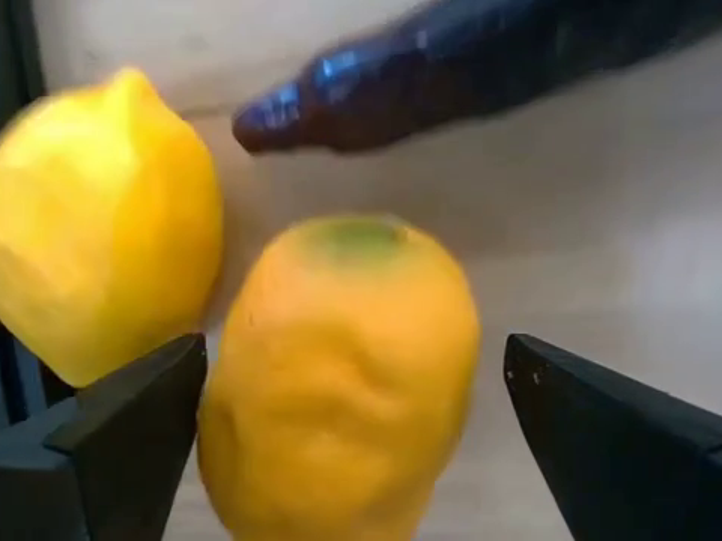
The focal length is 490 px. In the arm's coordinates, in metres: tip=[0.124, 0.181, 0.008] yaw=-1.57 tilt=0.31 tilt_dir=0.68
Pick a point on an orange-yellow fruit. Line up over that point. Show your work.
Orange-yellow fruit: pixel (336, 398)
Spot straight below the gripper: (362, 359)
Offset right in the picture ≈ -0.001 m
Offset up in the picture ≈ 0.002 m
Picture right, in the arm's axes = (cos(yaw), sin(yaw)) = (cos(-1.57), sin(-1.57)) = (0.001, -1.000)
Picture up, in the arm's axes = (-sin(yaw), cos(yaw)) = (1.000, 0.001)
Move = offset right × picture right + offset up × picture up = -0.001 × (0.001, -1.000) + 0.002 × (1.000, 0.001) = (0.002, 0.001) m
Goal = tip + move = (0.124, 0.181) + (0.002, 0.001) = (0.126, 0.182) m
Distance to move = √(0.002² + 0.001²) = 0.002 m
Already lined up (within 0.02 m)? 0.002 < 0.02, so yes
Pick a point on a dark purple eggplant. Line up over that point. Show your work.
Dark purple eggplant: pixel (465, 68)
Spot straight below the gripper: (362, 359)
Offset right in the picture ≈ 0.020 m
Offset up in the picture ≈ 0.061 m
Picture right, in the arm's axes = (cos(yaw), sin(yaw)) = (cos(-1.57), sin(-1.57)) = (0.001, -1.000)
Picture up, in the arm's axes = (-sin(yaw), cos(yaw)) = (1.000, 0.001)
Move = offset right × picture right + offset up × picture up = 0.020 × (0.001, -1.000) + 0.061 × (1.000, 0.001) = (0.061, -0.020) m
Goal = tip + move = (0.124, 0.181) + (0.061, -0.020) = (0.185, 0.161) m
Distance to move = √(0.061² + (-0.020)²) = 0.064 m
Already lined up (within 0.02 m)? 0.064 ≥ 0.02, so no
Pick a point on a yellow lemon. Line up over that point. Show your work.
Yellow lemon: pixel (97, 224)
Spot straight below the gripper: (362, 359)
Offset right in the picture ≈ -0.049 m
Offset up in the picture ≈ 0.030 m
Picture right, in the arm's axes = (cos(yaw), sin(yaw)) = (cos(-1.57), sin(-1.57)) = (0.001, -1.000)
Picture up, in the arm's axes = (-sin(yaw), cos(yaw)) = (1.000, 0.001)
Move = offset right × picture right + offset up × picture up = -0.049 × (0.001, -1.000) + 0.030 × (1.000, 0.001) = (0.030, 0.049) m
Goal = tip + move = (0.124, 0.181) + (0.030, 0.049) = (0.154, 0.230) m
Distance to move = √(0.030² + 0.049²) = 0.057 m
Already lined up (within 0.02 m)? 0.057 ≥ 0.02, so no
